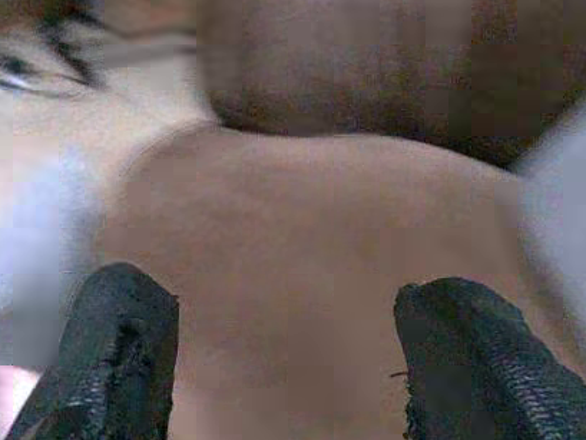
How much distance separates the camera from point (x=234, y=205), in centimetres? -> I'd say 56.6cm.
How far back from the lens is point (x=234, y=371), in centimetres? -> The camera is 42.2cm from point (x=234, y=371).
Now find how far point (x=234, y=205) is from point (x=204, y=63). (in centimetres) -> Best guess: 23.5cm.
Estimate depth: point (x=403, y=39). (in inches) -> The camera is 28.1in from point (x=403, y=39).
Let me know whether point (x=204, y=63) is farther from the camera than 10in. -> Yes
